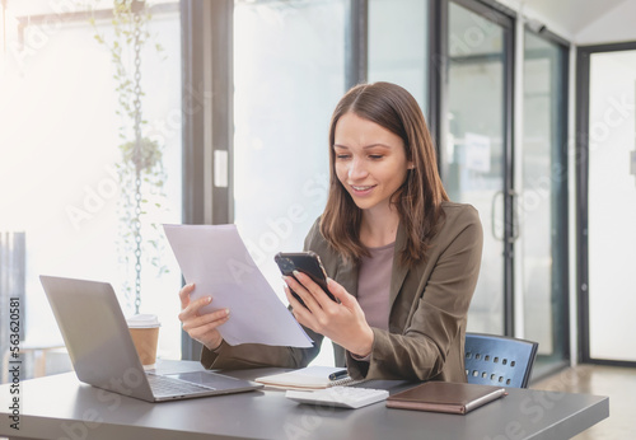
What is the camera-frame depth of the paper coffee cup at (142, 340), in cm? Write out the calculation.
Edge pixels: (135, 314), (153, 368)
Real span across the view: about 11.5 cm
Span in the image = sqrt((153 - 135)^2 + (368 - 314)^2) = 57 px
Focal length: about 840 px
Depth = focal length * real span / span in the image = 840 * 11.5 / 57 = 169.5 cm
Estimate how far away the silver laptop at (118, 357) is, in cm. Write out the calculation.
Edge pixels: (43, 275), (220, 395)
Real span across the view: about 38.2 cm
Span in the image = sqrt((220 - 43)^2 + (395 - 275)^2) = 214 px
Depth = focal length * real span / span in the image = 840 * 38.2 / 214 = 149.9 cm
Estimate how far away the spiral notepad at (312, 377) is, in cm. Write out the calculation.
Edge pixels: (258, 383), (348, 372)
Real span across the view: about 17.1 cm
Span in the image = sqrt((348 - 258)^2 + (383 - 372)^2) = 91 px
Depth = focal length * real span / span in the image = 840 * 17.1 / 91 = 157.8 cm
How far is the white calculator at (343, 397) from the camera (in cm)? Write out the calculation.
Edge pixels: (286, 397), (388, 397)
Real span across the view: about 16.6 cm
Span in the image = 388 - 286 = 102 px
Depth = focal length * real span / span in the image = 840 * 16.6 / 102 = 136.7 cm
